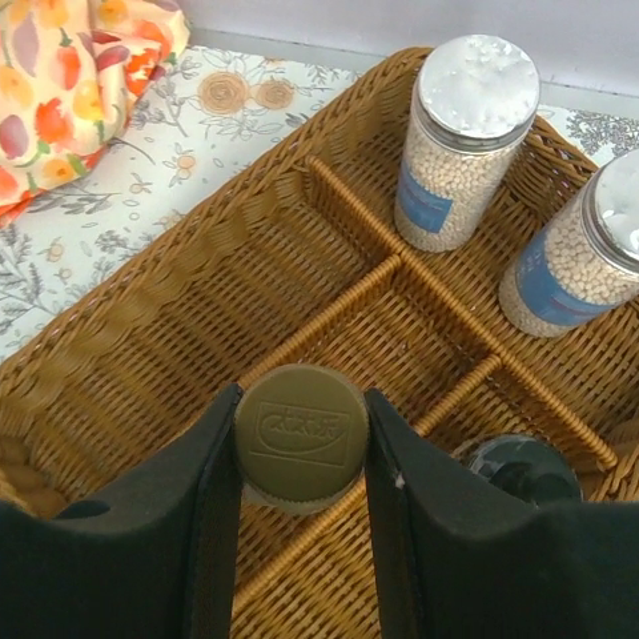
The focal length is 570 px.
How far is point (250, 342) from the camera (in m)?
0.39
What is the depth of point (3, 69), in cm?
37.7
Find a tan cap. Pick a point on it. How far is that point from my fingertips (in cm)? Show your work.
Where the fingertips would meet: at (307, 398), depth ~ 14.9 cm
Tan cap: at (302, 409), depth ~ 11.5 cm
Ahead = object depth - fingertip depth = 11.5 - 14.9 = -3.4 cm
Right of the fingertips ~ 0.0 cm
Down from the fingertips ~ -0.2 cm
Straight-line distance = sqrt(ahead**2 + right**2 + down**2) = sqrt((-3.4)**2 + 0.0**2 + (-0.2)**2) = 3.4 cm
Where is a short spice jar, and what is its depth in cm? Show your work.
Pixel: (475, 96)
Opposite edges: (408, 130), (513, 156)
Apparent size = sqrt((513 - 408)**2 + (156 - 130)**2) = 108 px
Actual size ~ 5.3 cm
Depth = focal length * actual size / apparent size = 570 * 5.3 / 108 = 28.0 cm
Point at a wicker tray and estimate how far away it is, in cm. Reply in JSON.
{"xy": [282, 280], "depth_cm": 40.0}
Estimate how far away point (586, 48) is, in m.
0.43
